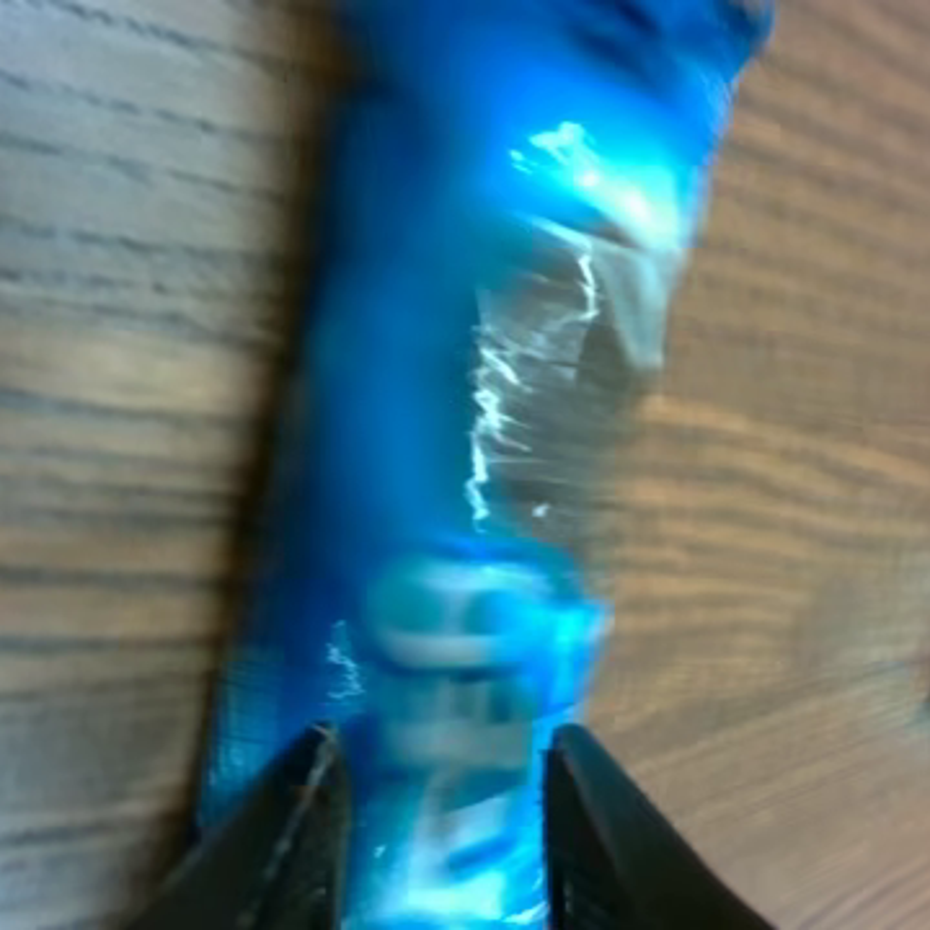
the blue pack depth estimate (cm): 10.0
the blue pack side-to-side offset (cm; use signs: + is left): -1.2
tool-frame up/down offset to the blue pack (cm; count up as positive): 6.8
